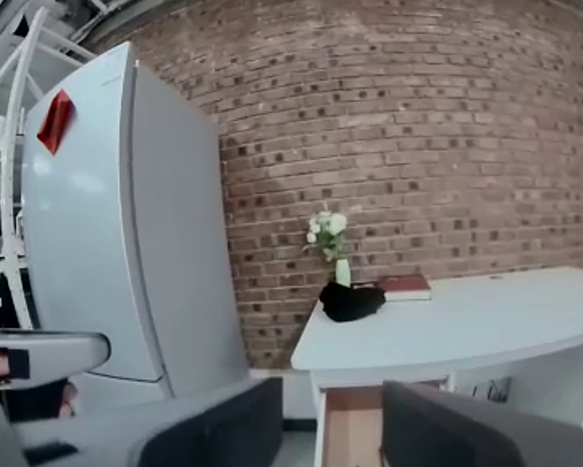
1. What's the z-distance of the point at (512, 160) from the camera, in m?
0.828 m, roughly.
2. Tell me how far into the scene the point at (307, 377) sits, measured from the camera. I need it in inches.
The camera is 39.4 in from the point at (307, 377).
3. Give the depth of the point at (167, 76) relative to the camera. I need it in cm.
About 114.7 cm.
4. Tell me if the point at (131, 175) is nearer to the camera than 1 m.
yes
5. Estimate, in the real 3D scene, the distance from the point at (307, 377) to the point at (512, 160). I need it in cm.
Somewhere around 138.8 cm.
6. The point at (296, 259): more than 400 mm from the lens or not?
yes
